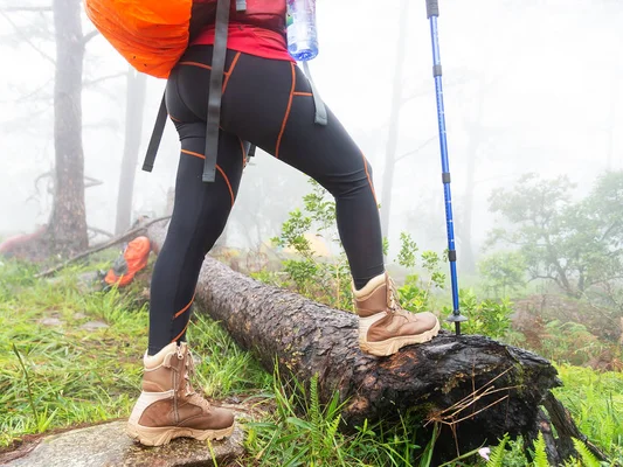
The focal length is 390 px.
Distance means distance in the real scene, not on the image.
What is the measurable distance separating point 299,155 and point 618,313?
6.54 metres

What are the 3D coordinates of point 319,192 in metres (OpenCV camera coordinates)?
(0.08, -0.41, 3.88)

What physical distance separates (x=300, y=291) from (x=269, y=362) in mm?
1307

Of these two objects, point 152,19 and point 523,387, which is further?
point 523,387

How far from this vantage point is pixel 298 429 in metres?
1.55

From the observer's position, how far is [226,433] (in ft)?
5.03

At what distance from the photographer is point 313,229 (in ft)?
96.6

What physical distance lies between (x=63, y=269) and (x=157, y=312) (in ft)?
18.2

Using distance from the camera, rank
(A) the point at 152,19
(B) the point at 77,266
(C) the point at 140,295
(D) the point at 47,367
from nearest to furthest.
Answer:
(A) the point at 152,19 → (D) the point at 47,367 → (C) the point at 140,295 → (B) the point at 77,266

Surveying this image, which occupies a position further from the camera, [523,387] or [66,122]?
[66,122]

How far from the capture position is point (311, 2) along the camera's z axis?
1418 mm

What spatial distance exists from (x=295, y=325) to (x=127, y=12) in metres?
1.52

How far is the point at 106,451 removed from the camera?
4.57ft

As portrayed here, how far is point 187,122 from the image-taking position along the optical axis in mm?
1459

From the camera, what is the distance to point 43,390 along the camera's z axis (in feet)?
7.23

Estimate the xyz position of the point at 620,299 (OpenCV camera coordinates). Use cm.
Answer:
(509, 109, 663)

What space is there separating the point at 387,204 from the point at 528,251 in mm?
9558

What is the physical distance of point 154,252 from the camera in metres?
5.80

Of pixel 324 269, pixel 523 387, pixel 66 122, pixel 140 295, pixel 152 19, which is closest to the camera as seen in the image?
pixel 152 19

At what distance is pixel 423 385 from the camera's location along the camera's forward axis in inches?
56.1

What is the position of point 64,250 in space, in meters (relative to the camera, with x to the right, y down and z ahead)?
(-4.60, 0.32, 7.22)

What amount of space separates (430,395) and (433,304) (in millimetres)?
3813

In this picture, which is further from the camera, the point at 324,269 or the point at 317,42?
the point at 324,269
